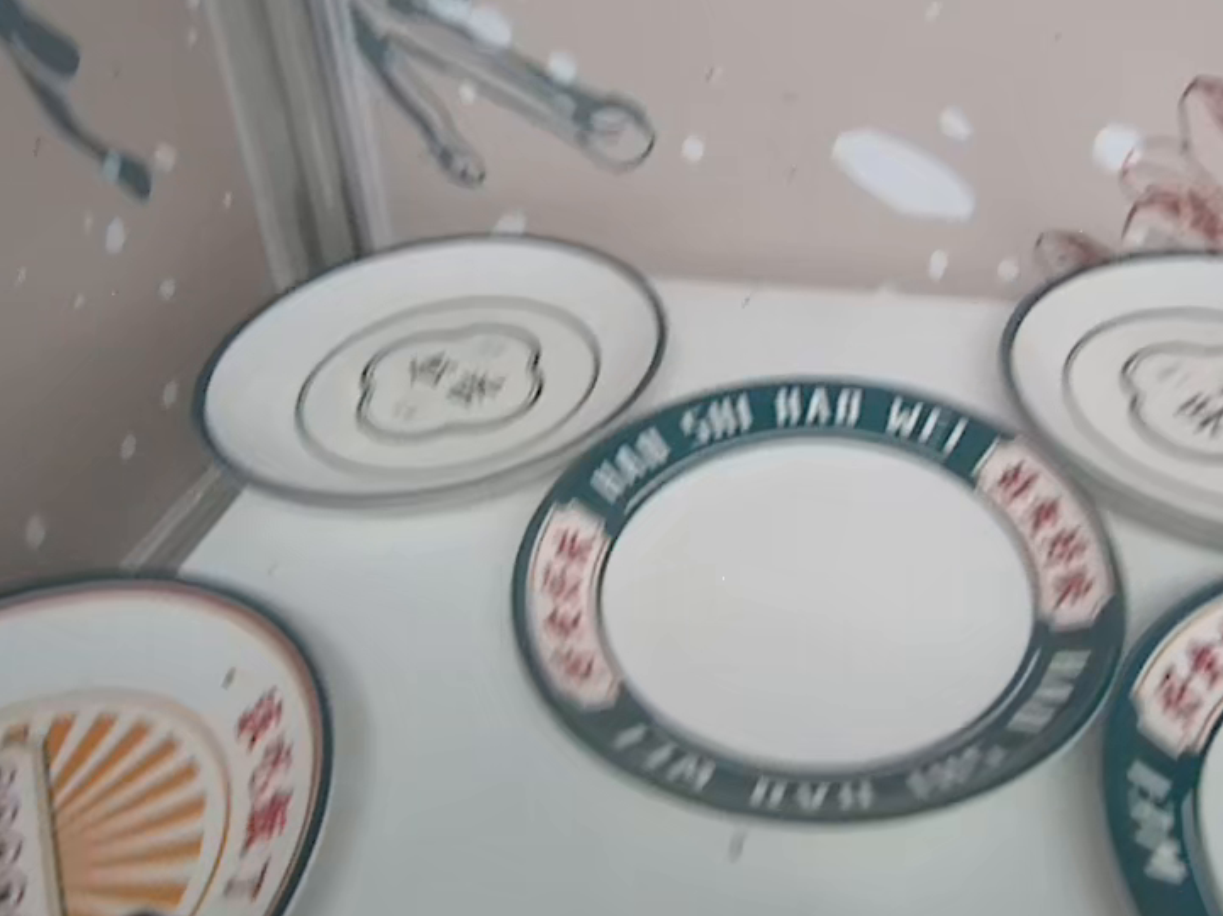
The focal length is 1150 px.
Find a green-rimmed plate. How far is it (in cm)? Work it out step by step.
Location: (816, 577)
Edges: (514, 612), (1120, 589)
Size in pixels = sqrt((1120 - 514)^2 + (612 - 589)^2) = 606 px
Physical size ≈ 17.8 cm
Depth = focal length * physical size / size in pixels = 1150 * 17.8 / 606 = 33.8 cm
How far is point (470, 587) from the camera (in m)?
0.367
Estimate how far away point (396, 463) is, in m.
0.402
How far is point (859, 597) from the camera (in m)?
0.351
